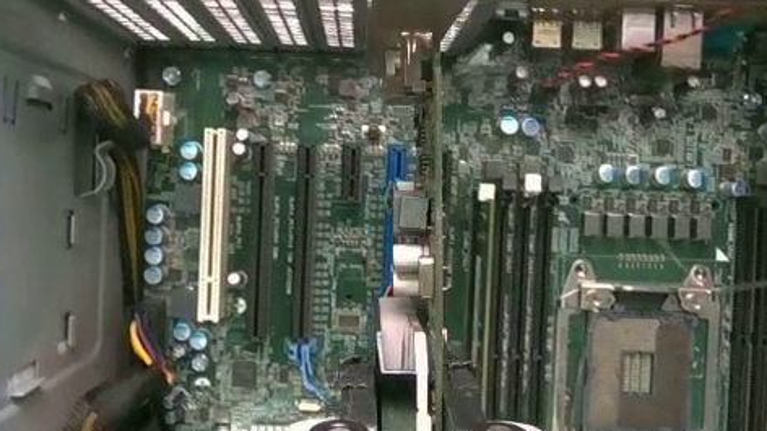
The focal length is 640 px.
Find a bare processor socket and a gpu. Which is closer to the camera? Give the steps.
Bare processor socket: at (642, 361), depth ≈ 29.5 cm
Gpu: at (405, 412), depth ≈ 13.6 cm
Depths: 13.6 < 29.5
Closer to the camera: gpu
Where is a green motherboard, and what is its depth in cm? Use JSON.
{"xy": [628, 150], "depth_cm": 29.6}
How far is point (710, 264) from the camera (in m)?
0.296
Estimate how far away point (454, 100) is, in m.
0.295
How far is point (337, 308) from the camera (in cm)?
29.4
